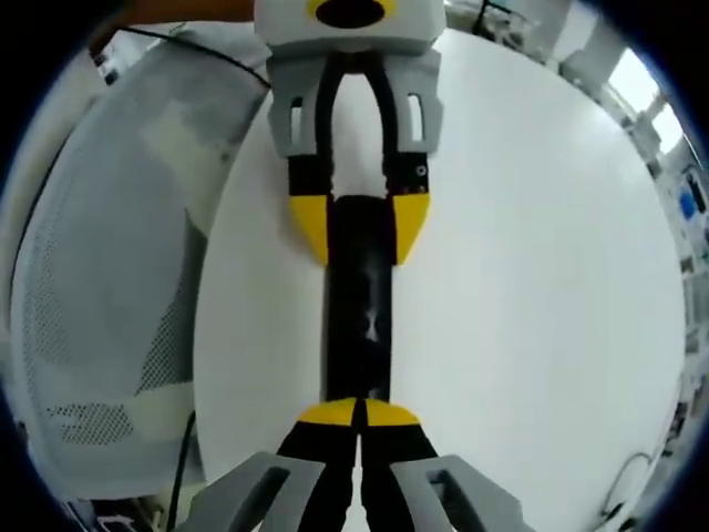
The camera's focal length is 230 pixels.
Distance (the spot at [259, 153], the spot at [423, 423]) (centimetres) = 25
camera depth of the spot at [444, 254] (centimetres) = 15
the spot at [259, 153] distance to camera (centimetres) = 18
